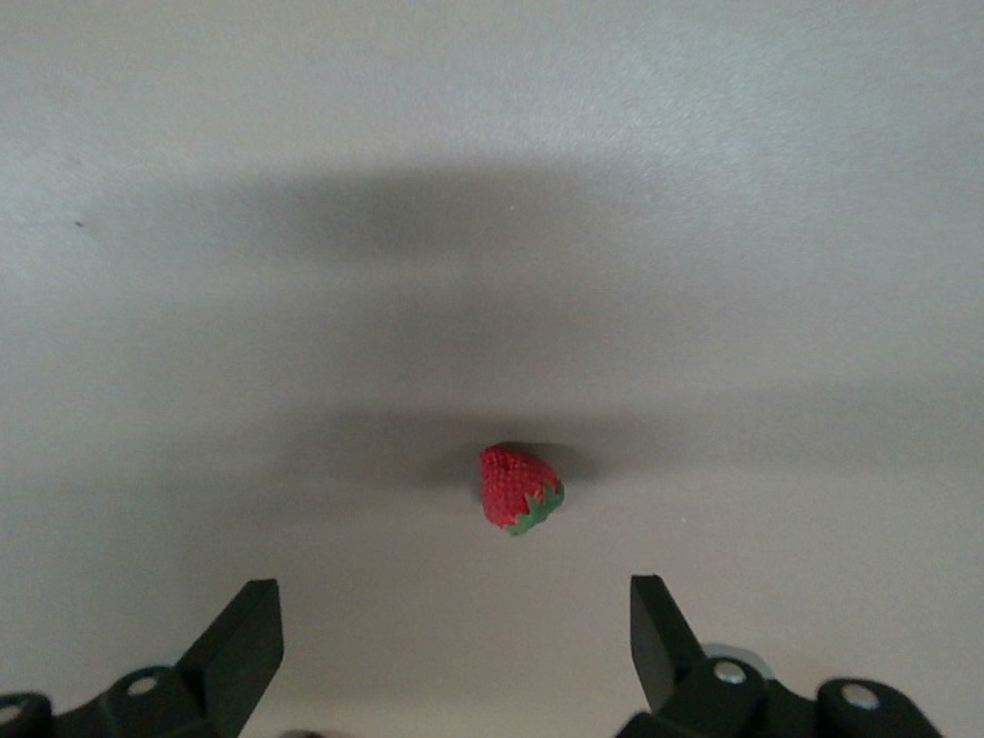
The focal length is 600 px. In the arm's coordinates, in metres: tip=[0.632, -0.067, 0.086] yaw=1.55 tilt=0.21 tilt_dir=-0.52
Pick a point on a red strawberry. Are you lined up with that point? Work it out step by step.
Red strawberry: at (520, 488)
Where the gripper would land: (490, 444)
Offset right in the image ≈ 0.013 m
Offset up in the image ≈ -0.014 m
Image right, in the arm's axes = (cos(yaw), sin(yaw)) = (cos(1.55), sin(1.55)) = (0.021, 1.000)
Image up, in the arm's axes = (-sin(yaw), cos(yaw)) = (-1.000, 0.021)
Move = offset right × image right + offset up × image up = 0.013 × (0.021, 1.000) + (-0.014) × (-1.000, 0.021) = (0.014, 0.013) m
Target = tip + move = (0.632, -0.067) + (0.014, 0.013) = (0.646, -0.054) m
Length of the move = √(0.014² + 0.013²) = 0.019 m
Lined up (within 0.02 m)? 0.019 < 0.02, so yes
